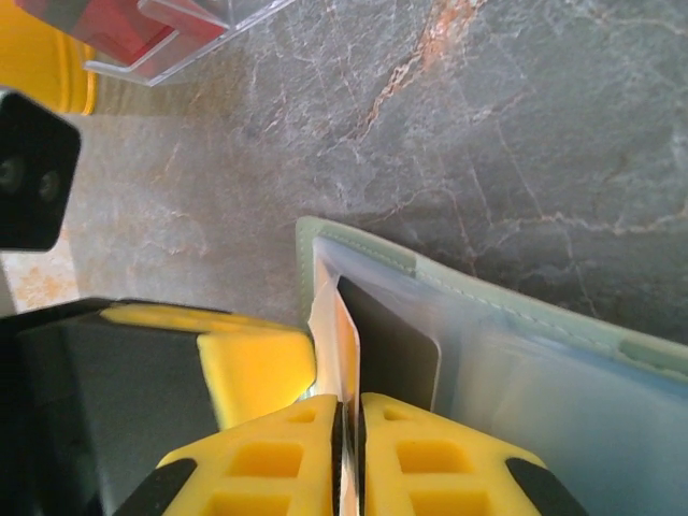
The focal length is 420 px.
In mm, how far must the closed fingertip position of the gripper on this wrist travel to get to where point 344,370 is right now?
21

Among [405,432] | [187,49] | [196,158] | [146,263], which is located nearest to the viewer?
[405,432]

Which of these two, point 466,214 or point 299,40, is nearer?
point 466,214

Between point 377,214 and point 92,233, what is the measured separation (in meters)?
0.376

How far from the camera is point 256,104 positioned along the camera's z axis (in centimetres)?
15.1

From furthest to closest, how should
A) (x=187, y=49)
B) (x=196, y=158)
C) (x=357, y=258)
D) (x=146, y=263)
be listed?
(x=146, y=263)
(x=196, y=158)
(x=187, y=49)
(x=357, y=258)

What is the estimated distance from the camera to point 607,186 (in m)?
0.073

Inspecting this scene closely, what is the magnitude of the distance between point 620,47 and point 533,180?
0.025 metres

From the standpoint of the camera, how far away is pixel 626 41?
0.222 ft

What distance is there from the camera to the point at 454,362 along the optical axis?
0.330 feet

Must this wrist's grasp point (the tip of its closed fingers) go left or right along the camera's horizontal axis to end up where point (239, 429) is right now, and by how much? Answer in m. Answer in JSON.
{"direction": "left", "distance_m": 0.019}

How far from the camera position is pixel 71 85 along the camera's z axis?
287 mm

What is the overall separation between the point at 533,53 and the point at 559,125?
0.57 inches

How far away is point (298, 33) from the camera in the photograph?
0.417 ft

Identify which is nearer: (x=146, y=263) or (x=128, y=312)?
(x=128, y=312)

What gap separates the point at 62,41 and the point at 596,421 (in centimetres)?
34.6

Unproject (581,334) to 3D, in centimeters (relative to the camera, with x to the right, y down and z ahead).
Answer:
(4.4, 1.5, 7.9)

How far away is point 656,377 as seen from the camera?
0.233 feet

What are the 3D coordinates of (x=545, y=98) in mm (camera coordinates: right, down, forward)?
(37, -29, 78)

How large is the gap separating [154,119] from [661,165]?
9.06 inches

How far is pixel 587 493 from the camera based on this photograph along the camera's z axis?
0.268 ft

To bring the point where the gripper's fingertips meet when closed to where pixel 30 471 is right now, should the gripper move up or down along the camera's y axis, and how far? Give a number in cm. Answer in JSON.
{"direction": "down", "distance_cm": 1.9}

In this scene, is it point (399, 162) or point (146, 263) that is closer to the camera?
point (399, 162)

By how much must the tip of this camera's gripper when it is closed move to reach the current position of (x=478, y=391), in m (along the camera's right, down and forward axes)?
(0.030, -0.004, 0.003)

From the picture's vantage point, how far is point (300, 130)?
5.30 inches

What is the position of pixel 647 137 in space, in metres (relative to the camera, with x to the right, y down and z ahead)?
(0.049, -0.019, 0.068)

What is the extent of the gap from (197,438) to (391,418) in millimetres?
57
